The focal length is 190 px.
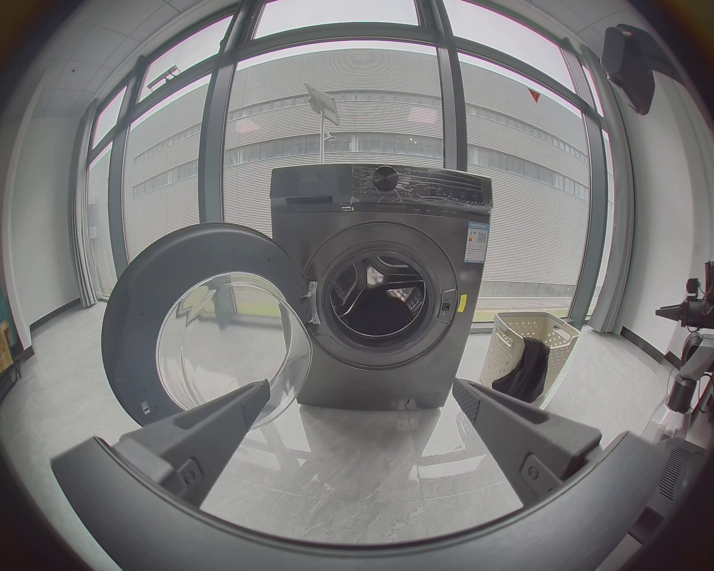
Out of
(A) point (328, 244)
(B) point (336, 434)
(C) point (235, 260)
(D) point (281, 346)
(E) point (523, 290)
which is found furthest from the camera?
(E) point (523, 290)

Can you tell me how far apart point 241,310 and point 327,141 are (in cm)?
106.4

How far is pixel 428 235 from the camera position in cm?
46.5

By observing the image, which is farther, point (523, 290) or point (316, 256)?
point (523, 290)

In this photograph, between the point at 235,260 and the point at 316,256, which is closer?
the point at 235,260

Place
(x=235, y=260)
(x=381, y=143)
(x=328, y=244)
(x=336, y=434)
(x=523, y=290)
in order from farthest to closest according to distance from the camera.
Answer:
(x=523, y=290) > (x=381, y=143) > (x=336, y=434) > (x=328, y=244) > (x=235, y=260)

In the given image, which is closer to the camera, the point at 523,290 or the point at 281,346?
the point at 281,346

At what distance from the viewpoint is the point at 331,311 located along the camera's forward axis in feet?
1.840

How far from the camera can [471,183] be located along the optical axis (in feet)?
1.364

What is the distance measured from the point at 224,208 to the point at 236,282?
3.714 ft

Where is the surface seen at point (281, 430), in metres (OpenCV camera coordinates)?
(-0.273, 0.531, 0.577)

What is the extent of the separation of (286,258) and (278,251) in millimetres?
26

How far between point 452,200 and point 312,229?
14.13 inches

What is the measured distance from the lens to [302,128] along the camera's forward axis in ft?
3.032

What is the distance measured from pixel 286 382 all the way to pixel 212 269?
28.6 cm

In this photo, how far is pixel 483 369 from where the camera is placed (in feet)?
2.550

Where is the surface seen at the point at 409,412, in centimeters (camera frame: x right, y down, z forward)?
(21.0, 50.7, 66.8)

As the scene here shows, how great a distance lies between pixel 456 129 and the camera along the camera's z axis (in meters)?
0.771

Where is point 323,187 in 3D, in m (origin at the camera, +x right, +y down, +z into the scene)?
(-0.079, -0.237, 0.434)

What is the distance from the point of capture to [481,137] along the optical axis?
33.88 inches

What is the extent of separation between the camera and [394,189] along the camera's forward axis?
42.8cm

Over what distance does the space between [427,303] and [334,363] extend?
34.8cm

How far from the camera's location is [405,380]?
0.612 meters
